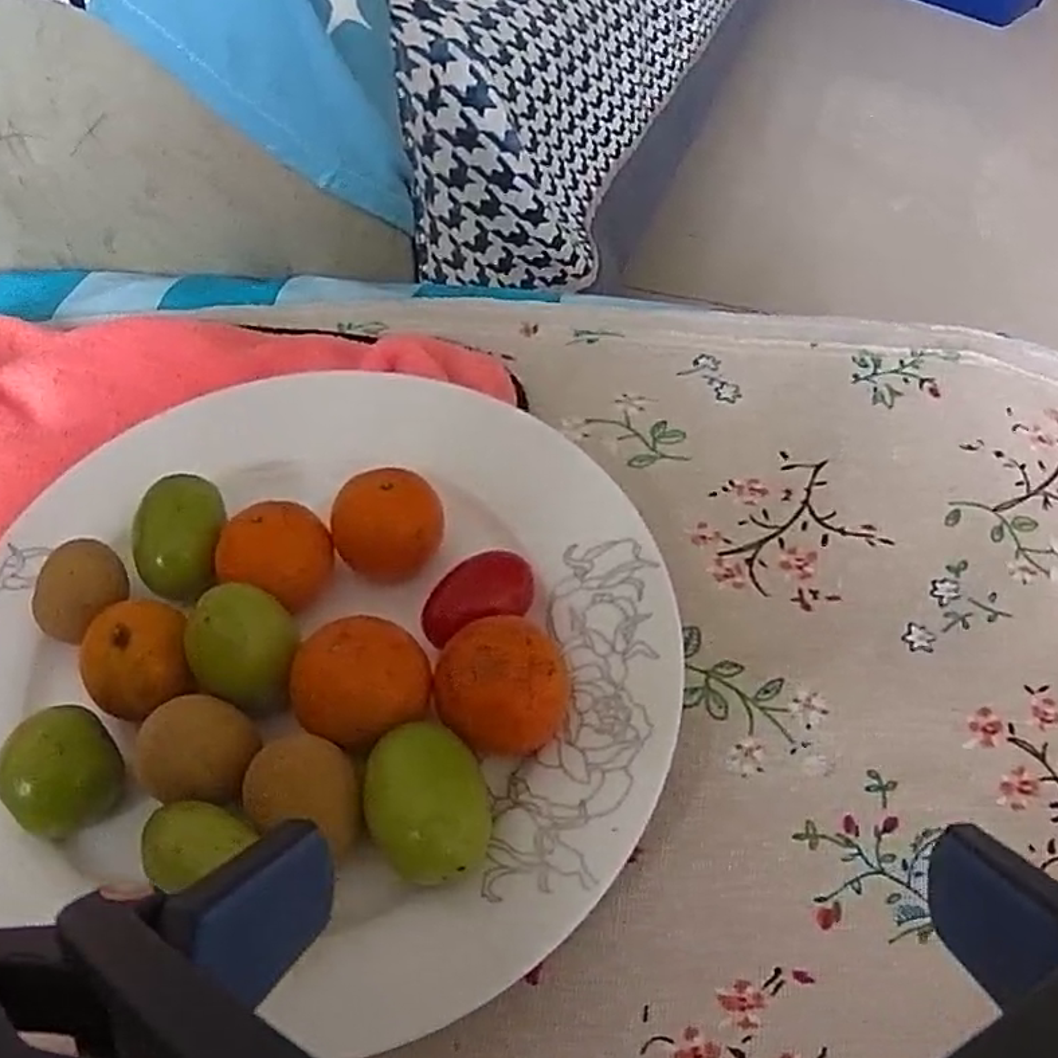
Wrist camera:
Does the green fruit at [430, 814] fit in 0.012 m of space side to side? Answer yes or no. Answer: No
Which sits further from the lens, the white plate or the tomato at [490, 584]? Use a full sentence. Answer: Of the tomato at [490, 584] and the white plate, the one with the larger depth is the tomato.
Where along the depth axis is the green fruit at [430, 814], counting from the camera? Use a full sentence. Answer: Seen from the camera, the green fruit at [430, 814] lies at a depth of 0.204 m.
